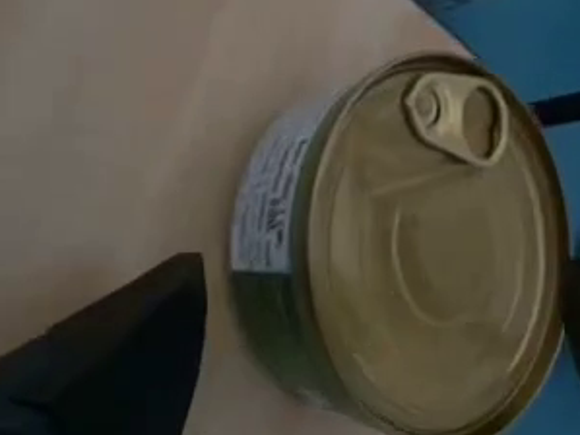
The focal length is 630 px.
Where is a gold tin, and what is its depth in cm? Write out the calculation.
Location: (412, 257)
Endpoints: (384, 432), (412, 56)
Size in pixels = √((412 - 384)² + (432 - 56)²) = 377 px
Actual size ≈ 7.7 cm
Depth = focal length · actual size / size in pixels = 630 · 7.7 / 377 = 12.9 cm
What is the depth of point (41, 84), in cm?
11.9
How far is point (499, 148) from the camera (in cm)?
14.2
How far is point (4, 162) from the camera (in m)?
0.113
